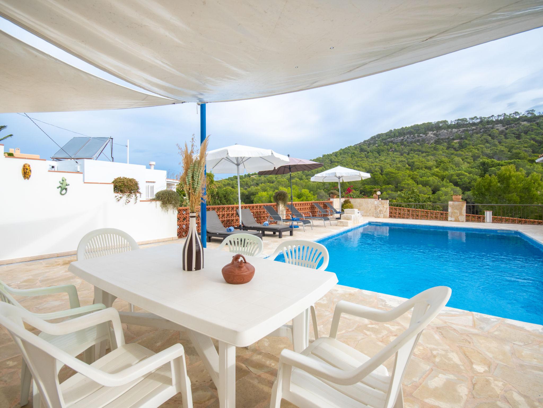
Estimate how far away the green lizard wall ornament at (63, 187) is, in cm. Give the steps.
Edges: (66, 179), (59, 193)
Physical size ≈ 33.6 cm
Size in the image = √((66 - 59)² + (193 - 179)²) = 16 px
Focal length ≈ 280 px
Depth = focal length · physical size / size in the image = 280 · 33.6 / 16 = 588.0 cm
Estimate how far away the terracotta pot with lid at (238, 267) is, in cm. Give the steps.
Edges: (226, 282), (248, 262)
Physical size ≈ 16.4 cm
Size in the image = √((248 - 226)² + (282 - 262)²) = 30 px
Depth = focal length · physical size / size in the image = 280 · 16.4 / 30 = 153.1 cm
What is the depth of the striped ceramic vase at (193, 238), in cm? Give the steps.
Edges: (193, 212), (192, 271)
Physical size ≈ 38.9 cm
Size in the image = √((193 - 192)² + (271 - 212)²) = 59 px
Depth = focal length · physical size / size in the image = 280 · 38.9 / 59 = 184.6 cm
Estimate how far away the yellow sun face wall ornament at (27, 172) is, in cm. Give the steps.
Edges: (26, 163), (26, 179)
Physical size ≈ 31.8 cm
Size in the image = 179 - 163 = 16 px
Depth = focal length · physical size / size in the image = 280 · 31.8 / 16 = 556.5 cm
